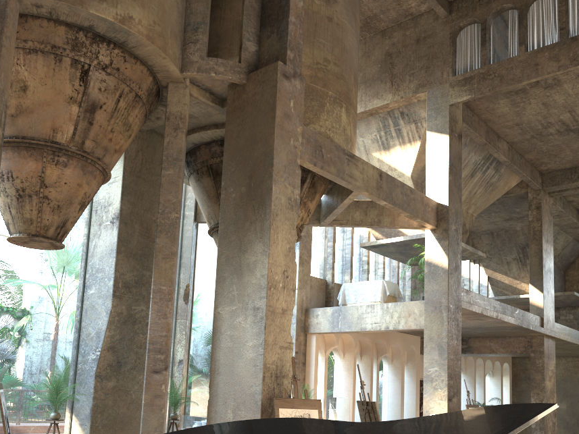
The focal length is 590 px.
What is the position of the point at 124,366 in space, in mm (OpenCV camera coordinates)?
(-3029, 2721, 10562)

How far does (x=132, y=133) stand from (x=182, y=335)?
5818 mm

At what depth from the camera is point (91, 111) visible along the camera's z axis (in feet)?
28.6

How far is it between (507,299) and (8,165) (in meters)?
22.9

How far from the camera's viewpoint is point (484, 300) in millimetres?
16081

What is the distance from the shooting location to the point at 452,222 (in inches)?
572

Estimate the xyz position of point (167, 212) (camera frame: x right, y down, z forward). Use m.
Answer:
(-1.86, -0.06, 9.08)

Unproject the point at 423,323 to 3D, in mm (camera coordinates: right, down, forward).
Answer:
(3299, 2622, 14502)

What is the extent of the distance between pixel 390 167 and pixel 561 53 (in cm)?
525

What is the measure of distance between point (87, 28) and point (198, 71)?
5.64 feet

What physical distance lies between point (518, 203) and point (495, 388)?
9.39 meters

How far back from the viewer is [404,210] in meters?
13.4

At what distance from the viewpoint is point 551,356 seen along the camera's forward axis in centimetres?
1950

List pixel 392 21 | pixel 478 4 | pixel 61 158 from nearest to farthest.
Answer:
pixel 61 158
pixel 478 4
pixel 392 21

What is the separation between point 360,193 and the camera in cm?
1232

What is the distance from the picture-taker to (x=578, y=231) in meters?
25.1

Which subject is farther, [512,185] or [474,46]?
[512,185]

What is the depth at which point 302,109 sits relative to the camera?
31.2ft

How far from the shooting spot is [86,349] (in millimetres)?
10508

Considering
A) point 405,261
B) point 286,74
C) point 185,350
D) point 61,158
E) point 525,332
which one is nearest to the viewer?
point 61,158

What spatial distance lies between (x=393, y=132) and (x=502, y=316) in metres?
5.91

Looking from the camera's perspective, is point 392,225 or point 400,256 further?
point 400,256

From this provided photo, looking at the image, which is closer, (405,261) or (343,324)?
(343,324)
